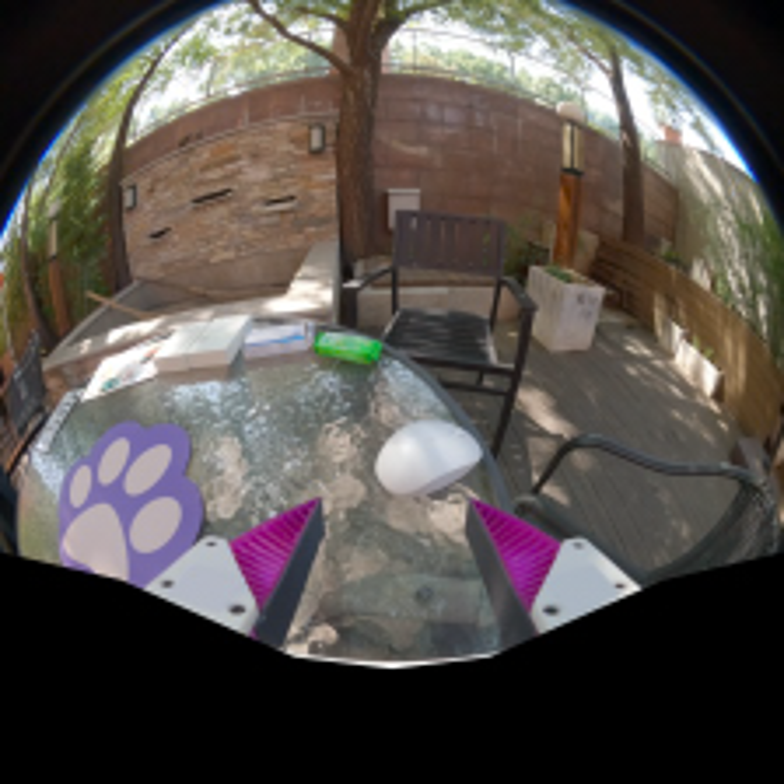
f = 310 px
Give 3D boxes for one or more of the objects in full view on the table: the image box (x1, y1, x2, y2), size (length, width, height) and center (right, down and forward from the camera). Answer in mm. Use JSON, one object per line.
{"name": "white computer mouse", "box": [374, 420, 483, 497], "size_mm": [79, 57, 37], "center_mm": [31, 58, 250]}

